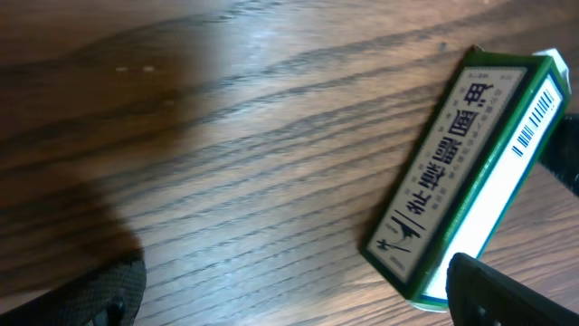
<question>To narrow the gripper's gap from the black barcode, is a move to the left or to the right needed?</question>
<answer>right</answer>
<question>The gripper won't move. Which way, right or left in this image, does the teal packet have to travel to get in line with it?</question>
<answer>left</answer>
